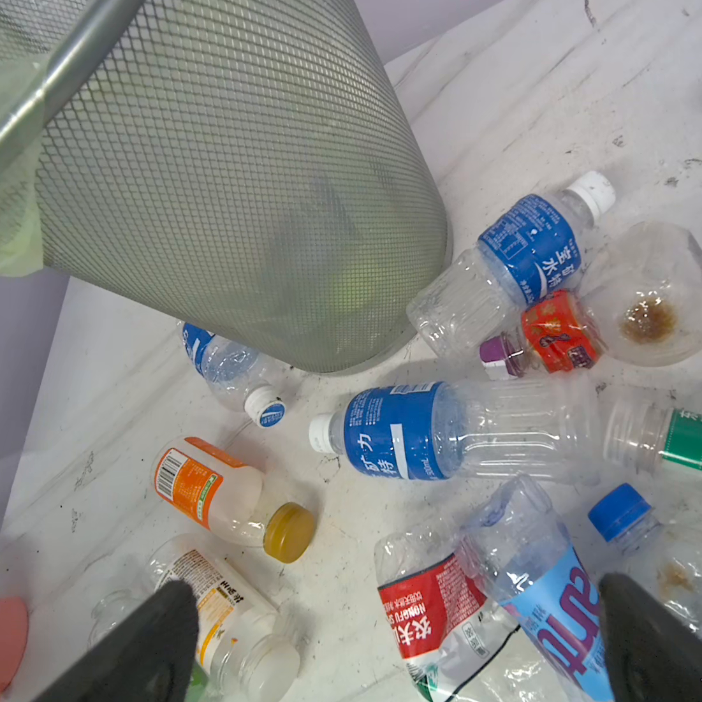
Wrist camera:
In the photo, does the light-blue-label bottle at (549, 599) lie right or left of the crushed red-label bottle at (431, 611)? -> Right.
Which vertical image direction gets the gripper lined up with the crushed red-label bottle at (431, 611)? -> Down.
